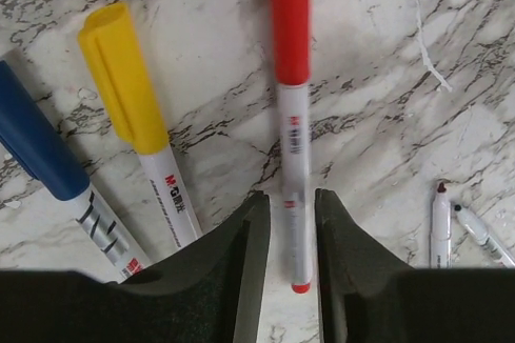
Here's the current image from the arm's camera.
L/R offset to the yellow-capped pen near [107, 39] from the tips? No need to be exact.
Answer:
4 centimeters left
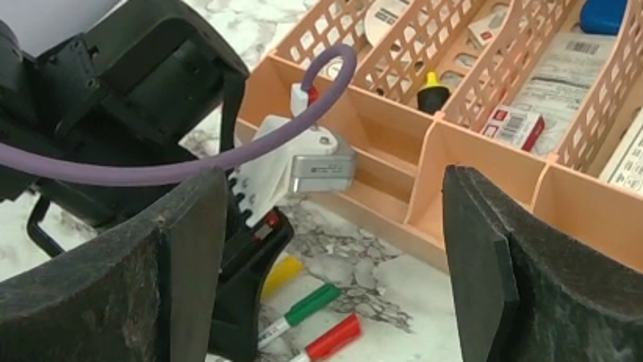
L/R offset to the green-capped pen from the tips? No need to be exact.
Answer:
2 centimeters left
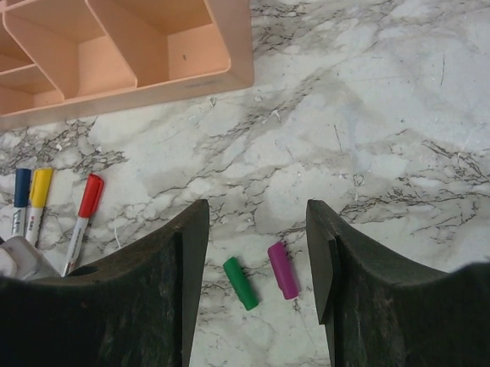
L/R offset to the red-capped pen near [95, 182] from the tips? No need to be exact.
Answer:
16 centimeters left
